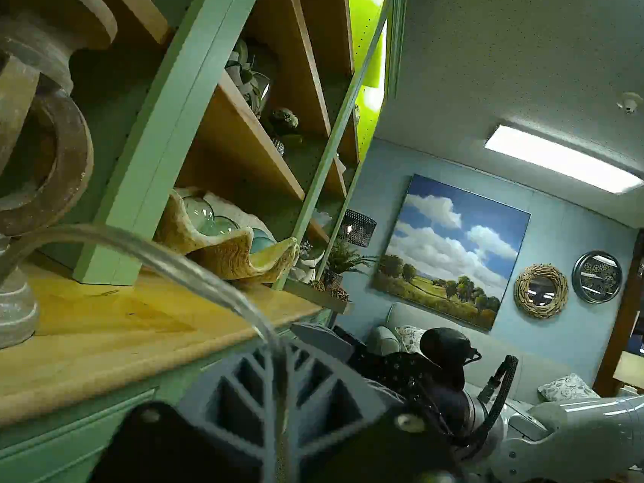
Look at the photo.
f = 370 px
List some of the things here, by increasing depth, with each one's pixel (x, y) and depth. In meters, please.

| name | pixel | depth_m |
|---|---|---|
| patterned throw pillow | [409, 337] | 2.910 |
| green potted plant | [344, 258] | 3.112 |
| beige sofa | [533, 371] | 3.282 |
| round dark-framed mirror | [597, 275] | 3.408 |
| round woven mirror | [541, 290] | 3.504 |
| landscape painting | [452, 252] | 3.685 |

